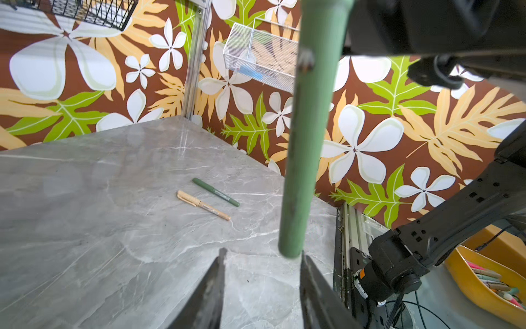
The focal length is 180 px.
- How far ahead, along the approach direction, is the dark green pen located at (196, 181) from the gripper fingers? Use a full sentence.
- In the pointing direction, the distance still to close between the jaws and the dark green pen located at (196, 181) is 352 millimeters.
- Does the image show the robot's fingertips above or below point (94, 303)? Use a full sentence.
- In the image, the robot's fingertips are above point (94, 303).
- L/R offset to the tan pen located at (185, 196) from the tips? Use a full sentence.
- Measured left/right from the fingertips, the tan pen located at (185, 196) sits 179 millimeters to the left.
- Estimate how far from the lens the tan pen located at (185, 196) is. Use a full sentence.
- The scene depth at the tan pen located at (185, 196) is 431 millimeters.
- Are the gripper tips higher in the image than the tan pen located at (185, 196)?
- No.
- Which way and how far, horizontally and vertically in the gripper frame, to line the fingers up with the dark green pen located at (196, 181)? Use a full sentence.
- The in-plane displacement from the gripper axis to the dark green pen located at (196, 181) amounts to 173 millimeters to the left and 172 millimeters down.
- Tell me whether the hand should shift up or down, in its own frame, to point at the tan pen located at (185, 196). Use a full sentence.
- In the gripper frame, the vertical direction toward the tan pen located at (185, 196) is down.
